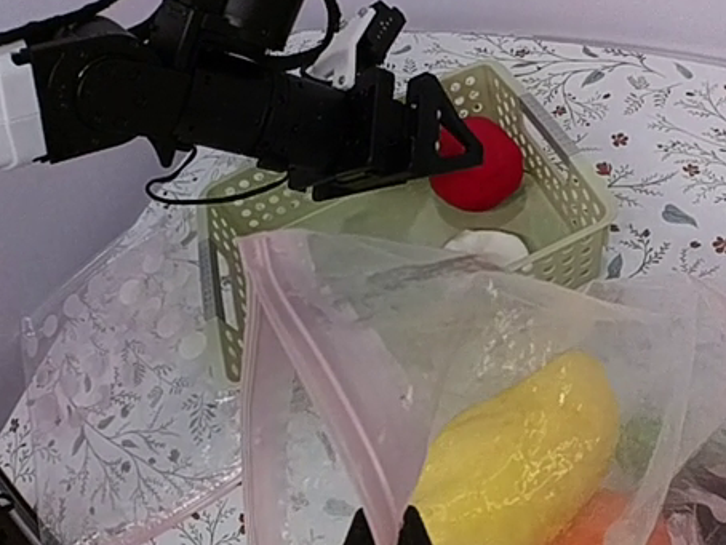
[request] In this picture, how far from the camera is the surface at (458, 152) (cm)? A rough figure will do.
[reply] 36 centimetres
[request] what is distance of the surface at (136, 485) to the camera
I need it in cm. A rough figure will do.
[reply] 43 centimetres
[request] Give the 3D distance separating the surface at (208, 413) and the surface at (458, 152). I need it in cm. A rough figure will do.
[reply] 30 centimetres
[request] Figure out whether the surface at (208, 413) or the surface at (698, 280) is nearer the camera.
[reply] the surface at (698, 280)
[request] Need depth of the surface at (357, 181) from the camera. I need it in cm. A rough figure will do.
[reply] 34 centimetres
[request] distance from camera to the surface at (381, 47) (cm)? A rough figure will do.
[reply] 35 centimetres
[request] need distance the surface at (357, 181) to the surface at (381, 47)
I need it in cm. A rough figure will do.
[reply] 10 centimetres
